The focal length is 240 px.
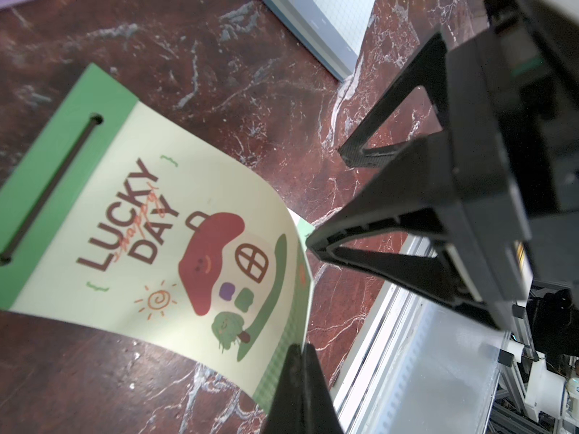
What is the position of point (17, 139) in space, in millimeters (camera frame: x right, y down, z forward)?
(-110, -30, 103)

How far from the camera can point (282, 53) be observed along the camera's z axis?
170mm

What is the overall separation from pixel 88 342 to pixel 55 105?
102 millimetres

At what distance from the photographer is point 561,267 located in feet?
0.196

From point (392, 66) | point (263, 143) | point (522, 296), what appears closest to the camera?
point (522, 296)

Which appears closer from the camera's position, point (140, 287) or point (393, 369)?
point (140, 287)

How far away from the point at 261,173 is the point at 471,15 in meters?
0.430

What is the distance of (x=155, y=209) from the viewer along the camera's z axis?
4.66 inches

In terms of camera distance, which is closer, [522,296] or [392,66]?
[522,296]

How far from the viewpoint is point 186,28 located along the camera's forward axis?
135 millimetres

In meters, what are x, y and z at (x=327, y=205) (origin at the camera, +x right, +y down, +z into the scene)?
(0.033, -0.009, 0.208)

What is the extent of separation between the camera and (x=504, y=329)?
0.257 ft

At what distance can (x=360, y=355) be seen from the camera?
250mm

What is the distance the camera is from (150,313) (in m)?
0.119

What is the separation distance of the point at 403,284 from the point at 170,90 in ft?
0.483

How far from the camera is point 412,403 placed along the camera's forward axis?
0.321m
